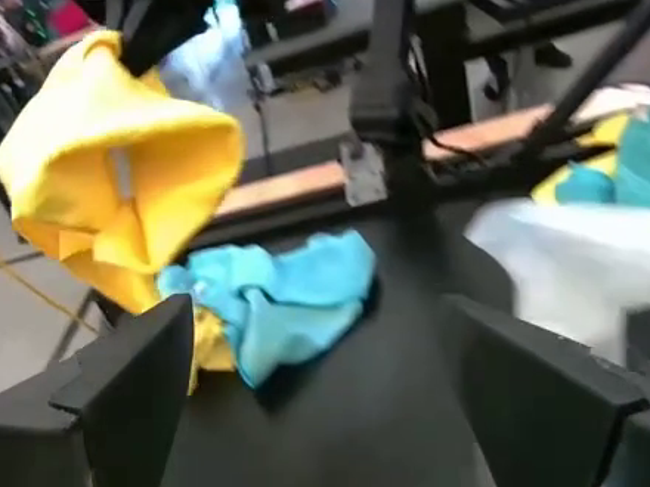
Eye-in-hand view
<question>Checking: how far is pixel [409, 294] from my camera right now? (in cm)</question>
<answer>50.4 cm</answer>
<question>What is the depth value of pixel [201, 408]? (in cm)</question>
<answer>45.5 cm</answer>
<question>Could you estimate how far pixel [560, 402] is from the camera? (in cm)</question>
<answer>7.2 cm</answer>
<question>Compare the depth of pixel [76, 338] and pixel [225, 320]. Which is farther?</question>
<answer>Pixel [76, 338]</answer>
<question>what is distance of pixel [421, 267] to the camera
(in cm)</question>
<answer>53.2 cm</answer>
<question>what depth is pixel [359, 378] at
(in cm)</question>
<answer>43.7 cm</answer>
